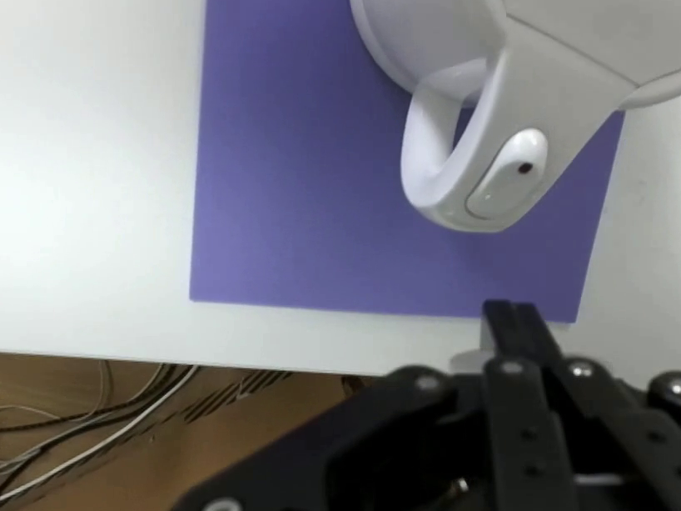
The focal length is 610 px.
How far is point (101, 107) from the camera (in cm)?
32.7
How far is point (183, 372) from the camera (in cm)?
111.9
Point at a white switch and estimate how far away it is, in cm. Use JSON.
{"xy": [509, 184], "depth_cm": 20.6}
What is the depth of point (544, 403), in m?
0.109
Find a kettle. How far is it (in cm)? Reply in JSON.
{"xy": [556, 49], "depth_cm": 19.0}
